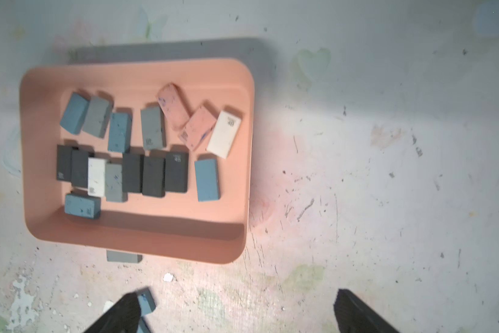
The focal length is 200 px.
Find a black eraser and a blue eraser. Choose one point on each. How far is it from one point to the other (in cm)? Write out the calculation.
Black eraser: pixel (177, 159), depth ≈ 23.9 cm
Blue eraser: pixel (74, 113), depth ≈ 26.0 cm
Gap in the image plane ≈ 14.8 cm
Depth gap = 26.0 − 23.9 = 2.1 cm
Distance = √(gap in the image plane² + depth gap²) = √(14.8² + 2.1²) = 14.9 cm
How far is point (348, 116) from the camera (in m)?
0.22
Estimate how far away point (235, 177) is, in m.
0.24
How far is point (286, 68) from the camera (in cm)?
22.4
